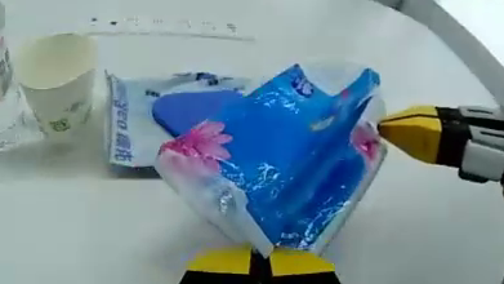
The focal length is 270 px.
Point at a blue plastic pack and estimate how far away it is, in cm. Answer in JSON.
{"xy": [276, 169], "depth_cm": 12.5}
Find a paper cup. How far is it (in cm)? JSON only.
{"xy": [65, 103], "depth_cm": 18.9}
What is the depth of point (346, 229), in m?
0.252
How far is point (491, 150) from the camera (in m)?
0.131
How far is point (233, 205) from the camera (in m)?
0.106
